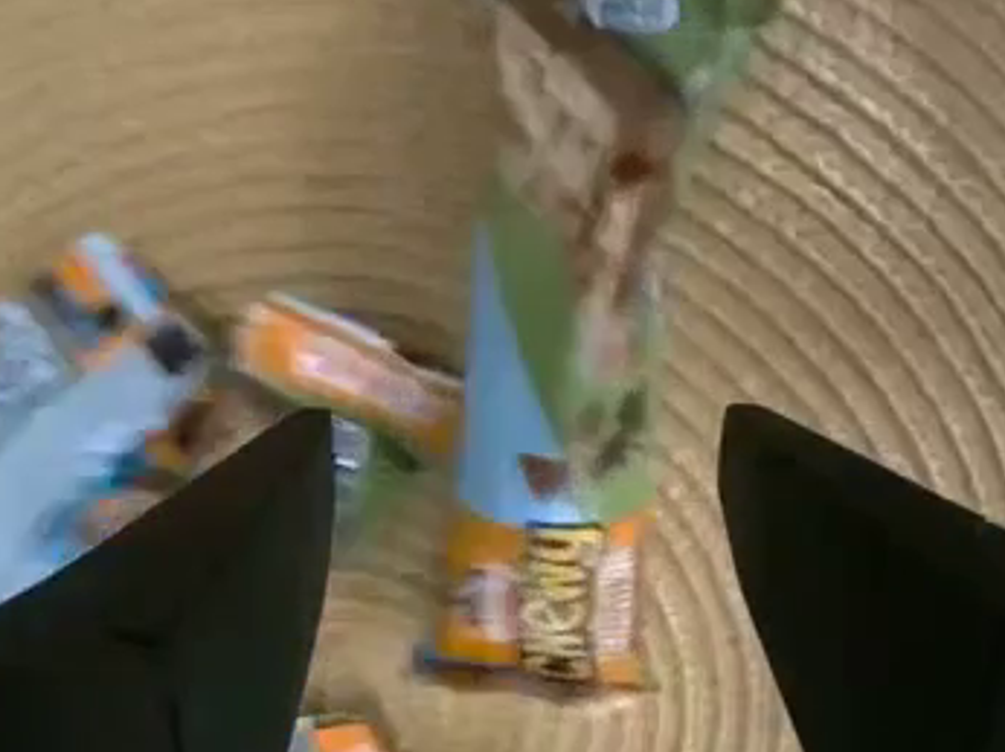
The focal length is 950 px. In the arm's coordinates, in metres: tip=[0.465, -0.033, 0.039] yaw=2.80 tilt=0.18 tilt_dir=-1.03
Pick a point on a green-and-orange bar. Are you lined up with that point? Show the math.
Green-and-orange bar: pixel (570, 265)
Going straight down, the gripper lands at: (534, 359)
Offset right in the picture ≈ 0.005 m
Offset up in the picture ≈ 0.015 m
Picture right, in the arm's axes = (cos(yaw), sin(yaw)) = (cos(2.80), sin(2.80)) = (-0.942, 0.335)
Picture up, in the arm's axes = (-sin(yaw), cos(yaw)) = (-0.335, -0.942)
Move = offset right × picture right + offset up × picture up = 0.005 × (-0.942, 0.335) + 0.015 × (-0.335, -0.942) = (-0.010, -0.012) m
Goal = tip + move = (0.465, -0.033) + (-0.010, -0.012) = (0.455, -0.045) m
Distance to move = √((-0.010)² + (-0.012)²) = 0.016 m
Lined up (within 0.02 m)? 0.016 < 0.02, so yes
